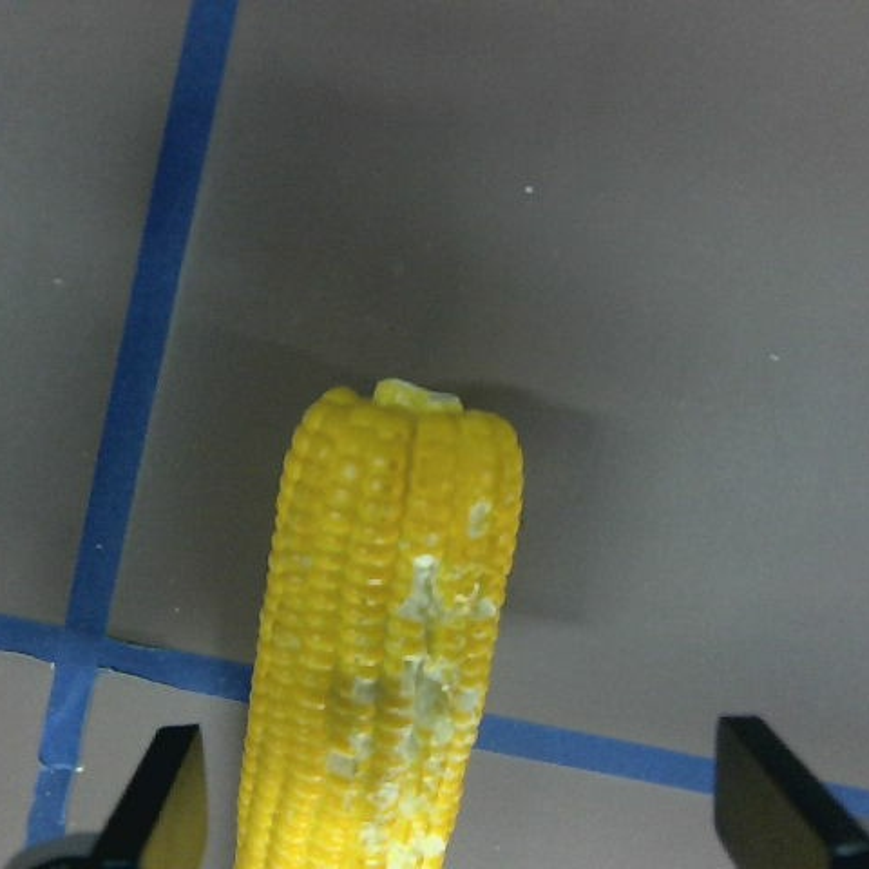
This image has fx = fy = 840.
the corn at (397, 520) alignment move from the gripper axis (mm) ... 11 left; 41 up
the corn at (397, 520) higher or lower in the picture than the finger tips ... higher
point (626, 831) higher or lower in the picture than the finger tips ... lower
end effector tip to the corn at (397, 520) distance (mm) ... 43
